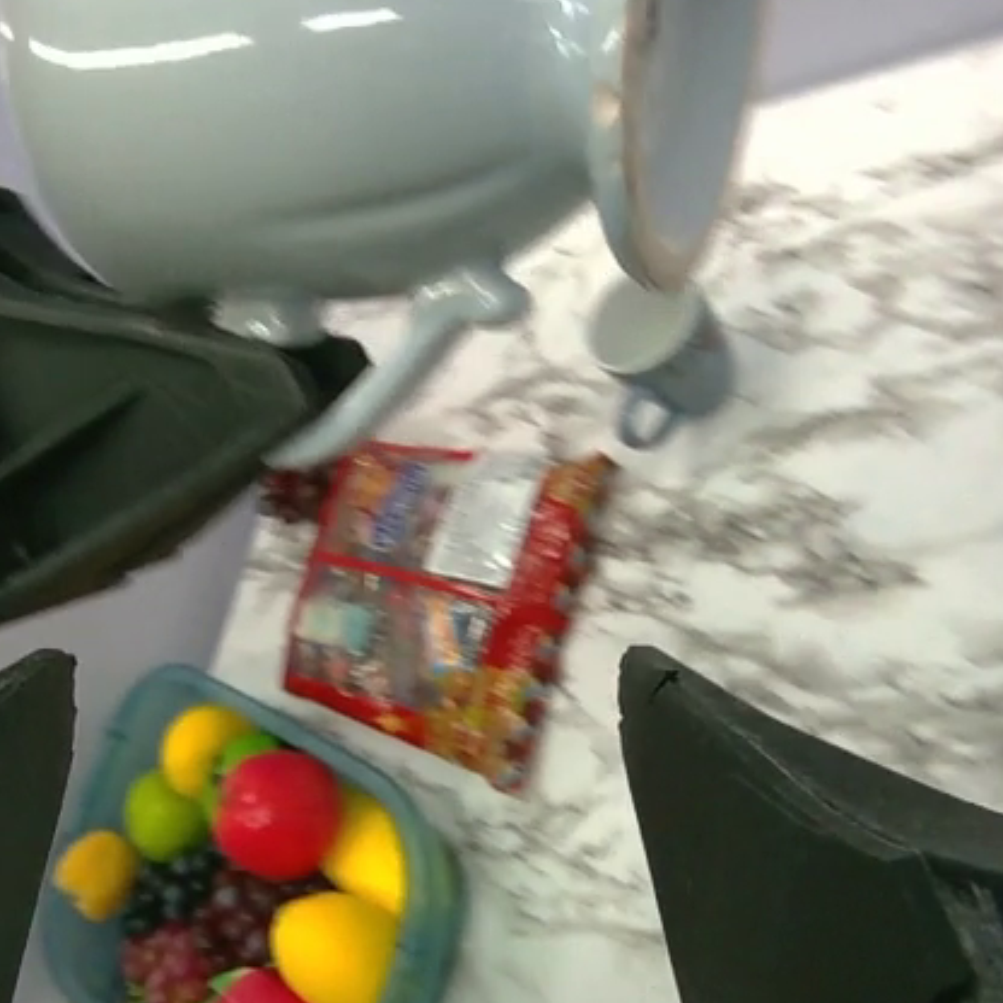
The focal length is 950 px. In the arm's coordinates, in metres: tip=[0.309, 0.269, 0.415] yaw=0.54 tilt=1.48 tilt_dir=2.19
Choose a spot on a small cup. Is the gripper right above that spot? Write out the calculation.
Small cup: pixel (661, 343)
Going straight down, the gripper lands at: (986, 964)
Offset right in the picture: about -0.038 m
Offset up in the picture: about 0.310 m
Picture right, in the arm's axes = (cos(yaw), sin(yaw)) = (cos(0.54), sin(0.54)) = (0.858, 0.514)
Picture up, in the arm's axes = (-sin(yaw), cos(yaw)) = (-0.514, 0.858)
Move = offset right * picture right + offset up * picture up = -0.038 * (0.858, 0.514) + 0.310 * (-0.514, 0.858) = (-0.192, 0.246) m
New position = tip + move = (0.309, 0.269) + (-0.192, 0.246) = (0.117, 0.515) m
Length of the move = sqrt((-0.192)^2 + 0.246^2) = 0.312 m
Lined up (within 0.02 m)? 0.312 >= 0.02, so no
